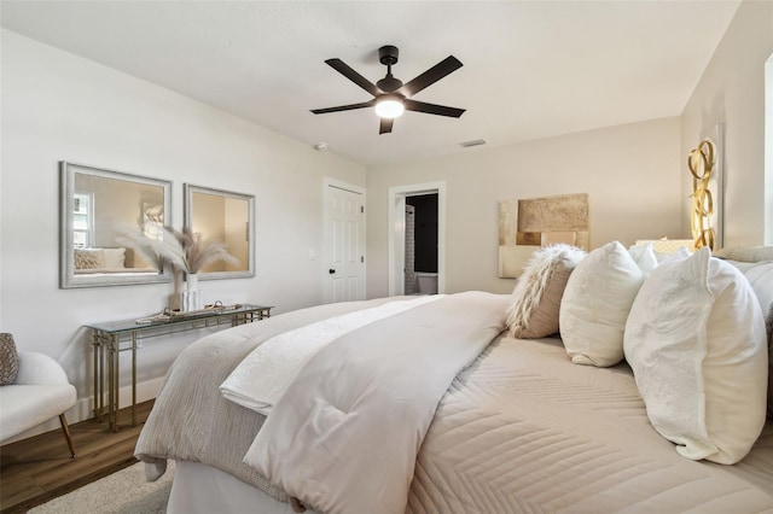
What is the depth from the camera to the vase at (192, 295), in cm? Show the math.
Edges: (191, 273), (191, 311)
Physical size across the line of sight ~ 31.2 cm
Apparent size = 311 - 273 = 38 px
Focal length ~ 340 px
Depth = focal length * physical size / apparent size = 340 * 31.2 / 38 = 279.2 cm
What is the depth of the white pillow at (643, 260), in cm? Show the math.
Edges: (634, 244), (649, 274)
Physical size across the line of sight ~ 12.8 cm
Apparent size = sqrt((649 - 634)**2 + (274 - 244)**2) = 34 px
Depth = focal length * physical size / apparent size = 340 * 12.8 / 34 = 128.0 cm
